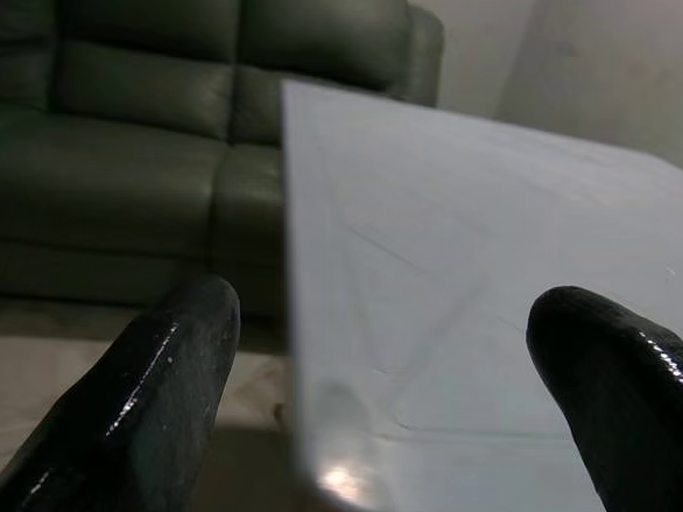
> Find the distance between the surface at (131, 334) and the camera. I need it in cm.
7.3 centimetres
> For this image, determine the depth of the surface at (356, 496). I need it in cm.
14.7 centimetres
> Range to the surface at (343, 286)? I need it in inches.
10.2 inches
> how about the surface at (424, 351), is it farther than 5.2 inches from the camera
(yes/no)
yes
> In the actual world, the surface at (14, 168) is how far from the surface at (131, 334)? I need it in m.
1.123 metres
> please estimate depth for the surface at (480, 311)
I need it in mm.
263 millimetres
